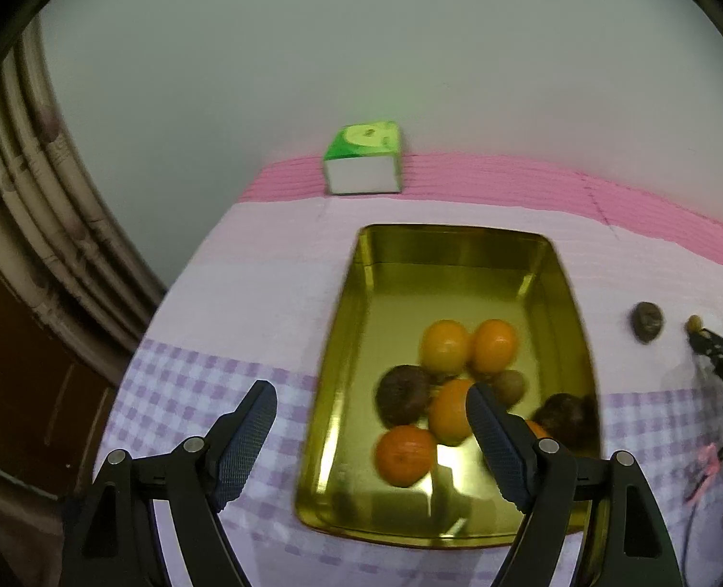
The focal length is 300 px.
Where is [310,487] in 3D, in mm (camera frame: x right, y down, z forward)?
(-31, 113, 144)

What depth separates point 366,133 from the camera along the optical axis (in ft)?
1.22

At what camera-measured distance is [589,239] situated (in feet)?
0.92

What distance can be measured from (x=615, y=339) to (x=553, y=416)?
128 mm

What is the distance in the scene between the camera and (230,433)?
0.07 meters

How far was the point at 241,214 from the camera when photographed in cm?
39.5

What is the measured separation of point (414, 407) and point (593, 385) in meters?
0.12

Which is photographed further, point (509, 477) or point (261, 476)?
point (261, 476)

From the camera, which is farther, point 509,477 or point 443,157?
point 443,157

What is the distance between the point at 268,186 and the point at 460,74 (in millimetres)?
347

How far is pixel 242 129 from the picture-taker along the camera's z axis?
0.45 metres

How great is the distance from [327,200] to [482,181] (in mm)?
221

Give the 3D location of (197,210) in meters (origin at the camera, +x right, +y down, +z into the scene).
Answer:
(-0.406, -0.208, 0.631)

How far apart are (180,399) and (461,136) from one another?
0.51 meters

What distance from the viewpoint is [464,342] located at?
19.1 cm

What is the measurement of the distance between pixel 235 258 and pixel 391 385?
246mm

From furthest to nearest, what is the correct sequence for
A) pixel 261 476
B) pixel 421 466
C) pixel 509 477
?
pixel 261 476, pixel 421 466, pixel 509 477

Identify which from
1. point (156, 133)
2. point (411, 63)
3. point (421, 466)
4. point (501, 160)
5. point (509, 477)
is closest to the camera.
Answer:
point (509, 477)

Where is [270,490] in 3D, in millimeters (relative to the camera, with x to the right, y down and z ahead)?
(-65, 136, 165)

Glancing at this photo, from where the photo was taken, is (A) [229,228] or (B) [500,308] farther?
(A) [229,228]

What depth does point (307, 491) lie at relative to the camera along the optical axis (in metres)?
0.14

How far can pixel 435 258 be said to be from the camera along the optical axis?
0.892 feet

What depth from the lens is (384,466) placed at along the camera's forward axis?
0.15 meters
